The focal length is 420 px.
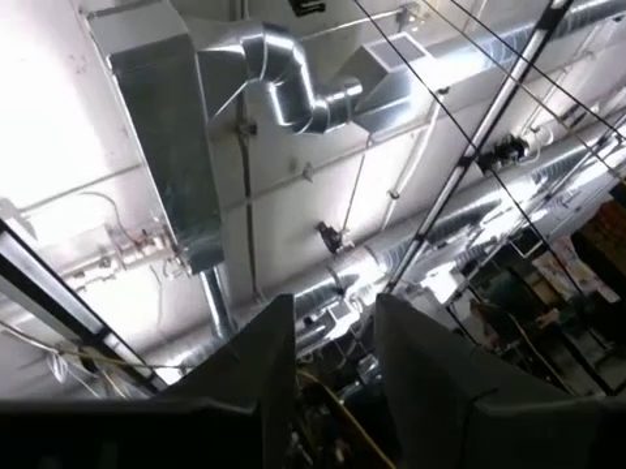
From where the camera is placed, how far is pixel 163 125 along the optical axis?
4.500 ft

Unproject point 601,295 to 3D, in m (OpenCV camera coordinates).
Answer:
(2.701, 0.568, 4.014)

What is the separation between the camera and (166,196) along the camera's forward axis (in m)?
1.65

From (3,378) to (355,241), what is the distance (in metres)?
2.79

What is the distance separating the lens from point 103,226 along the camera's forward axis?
7.160ft

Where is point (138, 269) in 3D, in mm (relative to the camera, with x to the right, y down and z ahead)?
(-1071, 212, 2574)

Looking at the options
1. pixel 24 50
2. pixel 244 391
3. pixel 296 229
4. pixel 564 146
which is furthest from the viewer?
pixel 564 146

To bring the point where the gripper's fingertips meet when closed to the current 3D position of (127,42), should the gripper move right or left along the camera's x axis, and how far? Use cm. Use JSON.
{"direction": "left", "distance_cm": 51.4}

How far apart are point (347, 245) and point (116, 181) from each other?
2225 millimetres

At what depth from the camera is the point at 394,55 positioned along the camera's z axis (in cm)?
199.6

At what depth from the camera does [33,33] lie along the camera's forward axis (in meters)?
1.38

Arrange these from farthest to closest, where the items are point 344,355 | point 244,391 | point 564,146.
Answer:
point 344,355 > point 564,146 > point 244,391

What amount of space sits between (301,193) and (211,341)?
1.48 meters

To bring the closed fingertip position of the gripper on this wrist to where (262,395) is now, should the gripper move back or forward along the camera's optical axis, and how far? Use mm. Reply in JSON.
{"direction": "back", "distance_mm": 49}

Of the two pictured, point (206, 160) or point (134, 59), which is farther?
point (206, 160)

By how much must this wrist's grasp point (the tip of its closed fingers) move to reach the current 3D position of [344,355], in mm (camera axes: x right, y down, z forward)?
(354, 1363, 4764)

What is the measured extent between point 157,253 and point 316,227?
4.288ft

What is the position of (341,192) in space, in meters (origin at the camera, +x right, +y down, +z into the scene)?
(0.204, -0.313, 3.157)

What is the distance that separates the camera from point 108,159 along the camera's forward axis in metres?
1.91

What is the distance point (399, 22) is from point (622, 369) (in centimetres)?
368.9

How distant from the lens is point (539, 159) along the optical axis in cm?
383.3

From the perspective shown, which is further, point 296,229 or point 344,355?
point 344,355

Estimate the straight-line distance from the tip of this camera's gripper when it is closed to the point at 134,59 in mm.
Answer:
1256

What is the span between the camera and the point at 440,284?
15.634 ft

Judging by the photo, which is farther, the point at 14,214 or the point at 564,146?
the point at 564,146

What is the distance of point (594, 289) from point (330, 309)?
2.49 metres

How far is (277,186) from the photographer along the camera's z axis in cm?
274.0
